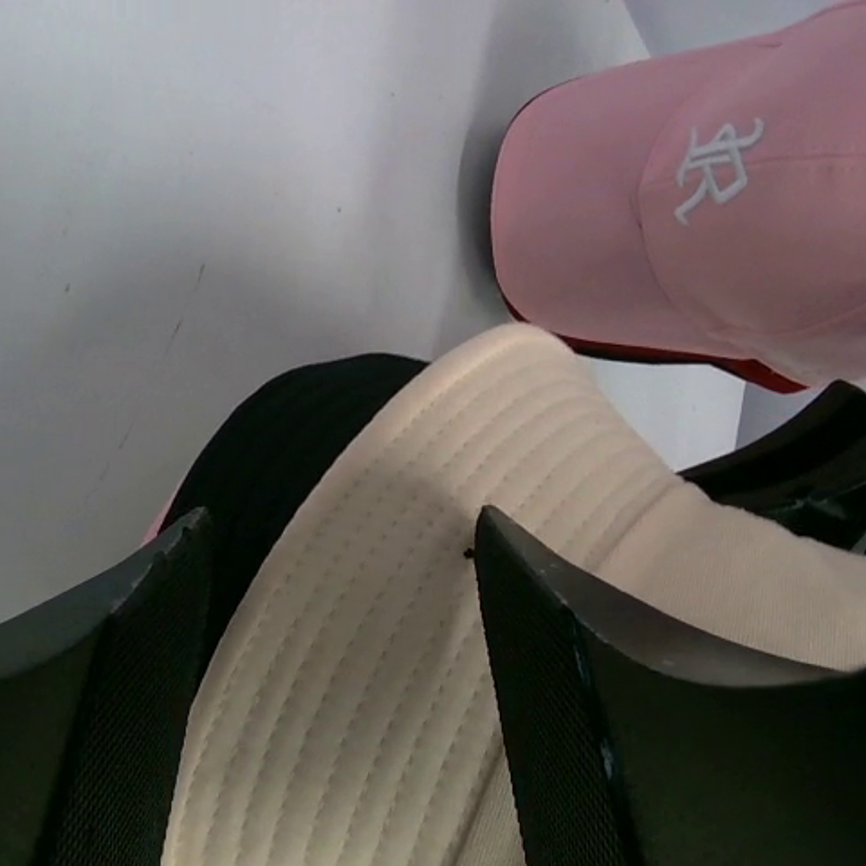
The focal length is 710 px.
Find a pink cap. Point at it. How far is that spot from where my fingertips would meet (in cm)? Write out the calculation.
Where the fingertips would meet: pixel (342, 522), depth ≈ 14.9 cm
Pink cap: pixel (711, 202), depth ≈ 31.7 cm
Ahead = object depth - fingertip depth = 31.7 - 14.9 = 16.8 cm
Right of the fingertips ≈ 16.6 cm
Down from the fingertips ≈ -12.5 cm
Straight-line distance = √(ahead² + right² + down²) = √(16.8² + 16.6² + (-12.5)²) = 26.7 cm
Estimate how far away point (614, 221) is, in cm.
36.2
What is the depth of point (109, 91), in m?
0.25
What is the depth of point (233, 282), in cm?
29.5
